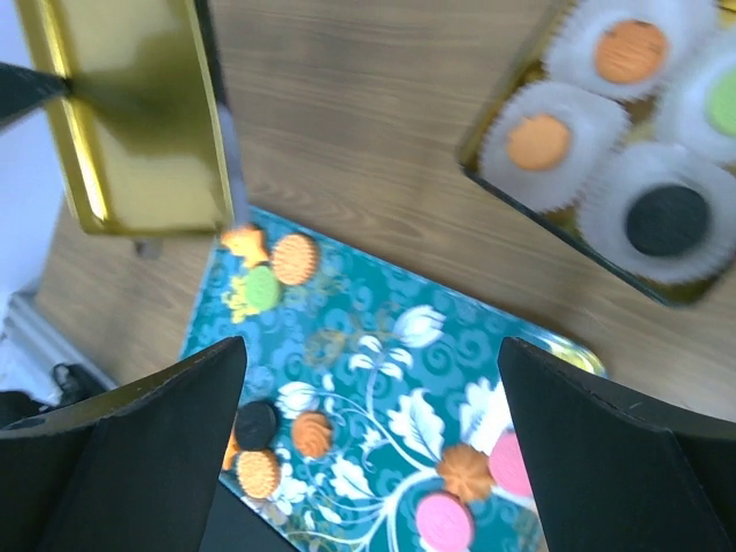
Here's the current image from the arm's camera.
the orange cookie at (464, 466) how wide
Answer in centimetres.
3.4 centimetres
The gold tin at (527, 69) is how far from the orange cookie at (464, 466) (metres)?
0.283 metres
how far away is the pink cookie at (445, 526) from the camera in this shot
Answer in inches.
13.3 inches
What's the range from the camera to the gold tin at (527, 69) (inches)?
11.8 inches
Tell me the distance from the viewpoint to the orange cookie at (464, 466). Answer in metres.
0.331 metres
